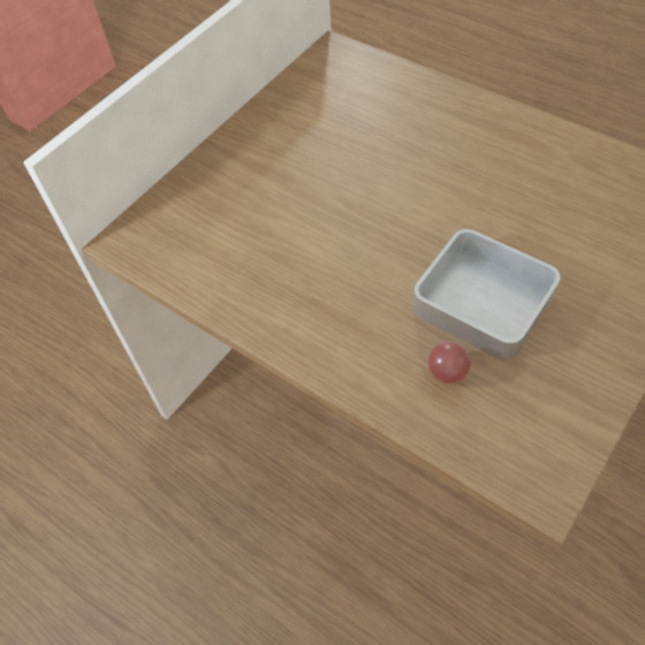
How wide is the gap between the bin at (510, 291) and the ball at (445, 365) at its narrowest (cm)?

~3.5 cm

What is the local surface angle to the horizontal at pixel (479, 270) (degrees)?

~0°

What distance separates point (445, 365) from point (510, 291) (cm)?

~22.9 cm

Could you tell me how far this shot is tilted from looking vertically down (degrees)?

~34°

